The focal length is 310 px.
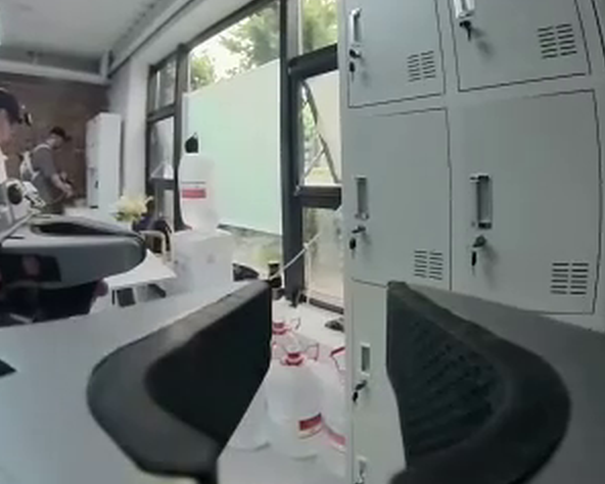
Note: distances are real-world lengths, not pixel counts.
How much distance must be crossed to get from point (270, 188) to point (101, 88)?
3.795 m

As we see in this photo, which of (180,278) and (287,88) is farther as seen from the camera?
(180,278)

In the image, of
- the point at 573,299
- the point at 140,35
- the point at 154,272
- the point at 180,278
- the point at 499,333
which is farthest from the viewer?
the point at 140,35

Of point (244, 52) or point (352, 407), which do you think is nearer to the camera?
point (352, 407)

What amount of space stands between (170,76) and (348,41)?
3.392m

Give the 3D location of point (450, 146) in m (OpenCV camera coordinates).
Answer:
(0.316, -0.189, 0.590)

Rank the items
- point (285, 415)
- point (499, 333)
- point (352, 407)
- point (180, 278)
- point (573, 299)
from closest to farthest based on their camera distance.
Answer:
point (499, 333)
point (573, 299)
point (352, 407)
point (285, 415)
point (180, 278)

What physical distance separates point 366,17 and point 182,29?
2.752 m

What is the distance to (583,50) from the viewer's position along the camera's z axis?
357 millimetres

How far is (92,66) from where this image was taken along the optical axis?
369.5 centimetres

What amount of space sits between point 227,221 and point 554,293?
250.8 centimetres

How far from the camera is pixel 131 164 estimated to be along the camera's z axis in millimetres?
3744

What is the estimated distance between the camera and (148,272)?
1.606m

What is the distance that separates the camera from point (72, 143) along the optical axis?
12.756ft

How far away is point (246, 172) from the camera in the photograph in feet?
7.957

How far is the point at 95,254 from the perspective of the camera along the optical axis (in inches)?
8.35

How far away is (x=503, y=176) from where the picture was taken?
53.2 cm

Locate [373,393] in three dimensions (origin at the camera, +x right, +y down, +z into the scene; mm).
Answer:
(191, 440, 895)

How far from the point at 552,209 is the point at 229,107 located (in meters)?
2.509

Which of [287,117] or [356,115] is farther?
[287,117]

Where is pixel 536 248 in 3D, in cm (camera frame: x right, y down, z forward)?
(44.4, 4.0, 52.2)

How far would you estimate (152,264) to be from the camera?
1.733 metres

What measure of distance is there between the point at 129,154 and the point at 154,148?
0.337 metres
